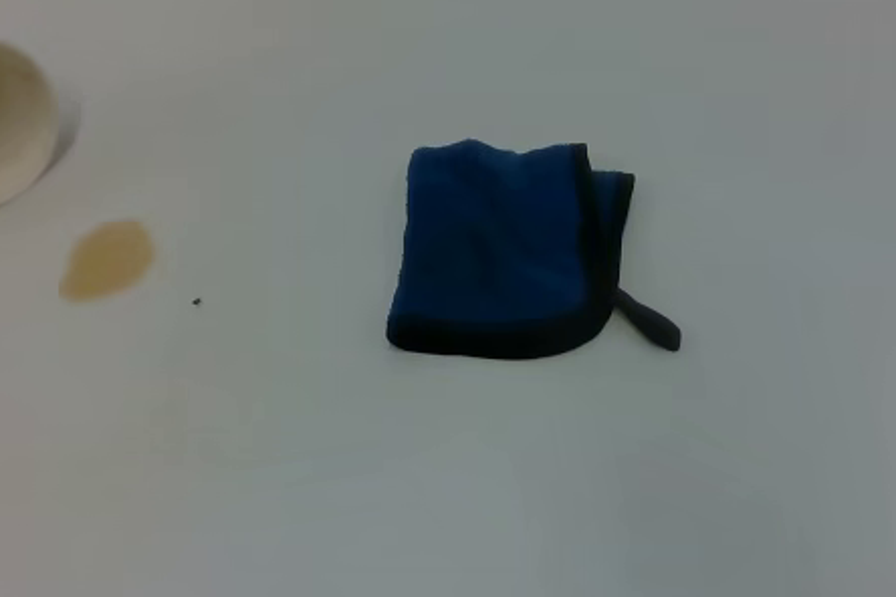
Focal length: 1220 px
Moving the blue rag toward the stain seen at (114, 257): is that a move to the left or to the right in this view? left
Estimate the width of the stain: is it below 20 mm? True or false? false
